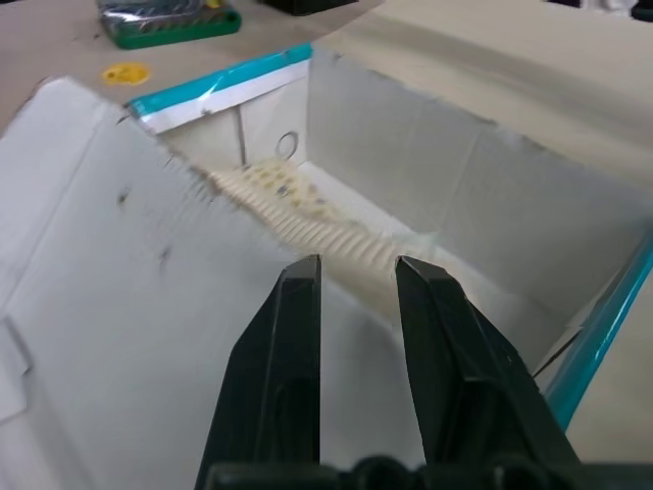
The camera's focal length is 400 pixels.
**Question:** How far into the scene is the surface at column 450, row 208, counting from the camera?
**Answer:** 233mm.

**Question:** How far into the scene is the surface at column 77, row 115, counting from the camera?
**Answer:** 167mm.

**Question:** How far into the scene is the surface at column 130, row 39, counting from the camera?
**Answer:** 418mm.

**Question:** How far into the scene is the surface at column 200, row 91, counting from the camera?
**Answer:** 210mm.

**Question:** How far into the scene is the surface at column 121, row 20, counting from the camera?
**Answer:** 424mm.

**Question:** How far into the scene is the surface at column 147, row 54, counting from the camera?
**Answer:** 418mm.

